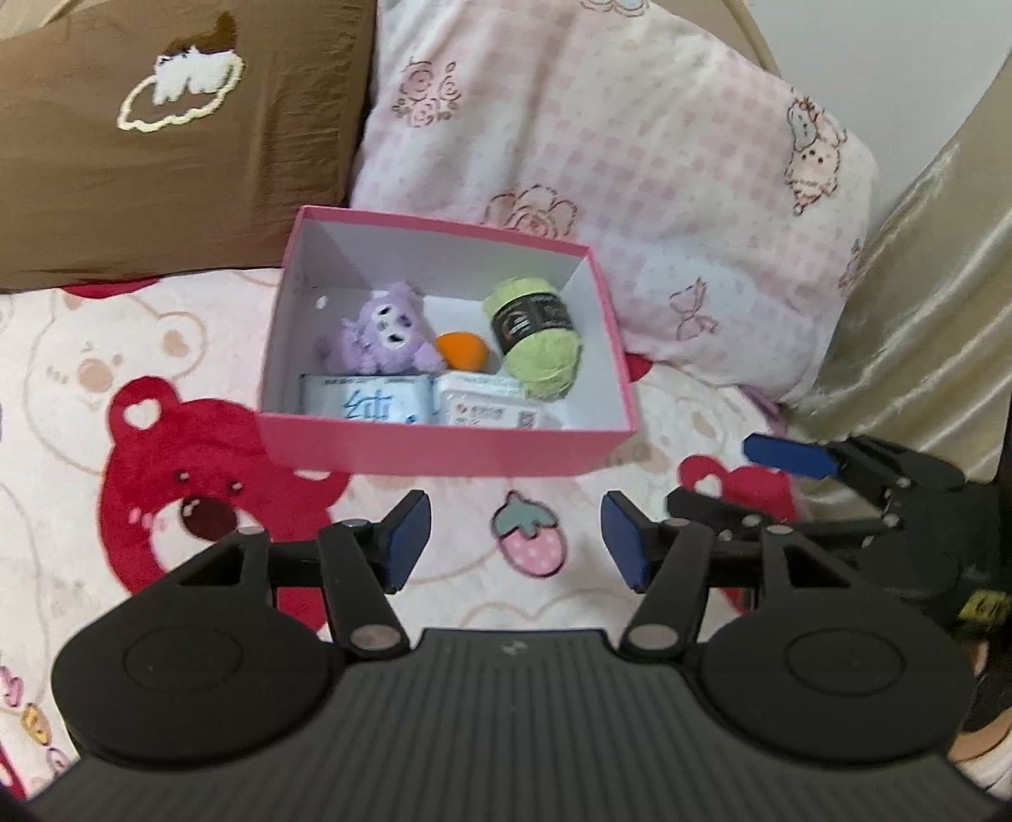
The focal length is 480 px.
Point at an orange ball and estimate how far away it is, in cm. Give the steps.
Pixel: (465, 352)
Edges: (459, 370), (463, 332)
Size in pixels = sqrt((463 - 459)^2 + (370 - 332)^2) = 38 px
True size ≈ 3.7 cm
Distance = focal length * true size / size in pixels = 480 * 3.7 / 38 = 46.7 cm
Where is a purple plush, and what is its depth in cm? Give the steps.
Pixel: (388, 341)
Edges: (324, 367), (423, 324)
Size in pixels = sqrt((423 - 324)^2 + (367 - 324)^2) = 108 px
True size ≈ 9.9 cm
Distance = focal length * true size / size in pixels = 480 * 9.9 / 108 = 44.0 cm
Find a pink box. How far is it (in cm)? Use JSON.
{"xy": [342, 255], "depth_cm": 42.0}
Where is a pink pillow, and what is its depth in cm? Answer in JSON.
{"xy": [609, 126], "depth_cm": 39.9}
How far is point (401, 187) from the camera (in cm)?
42.2
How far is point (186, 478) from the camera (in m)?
0.316
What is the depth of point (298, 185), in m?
0.390
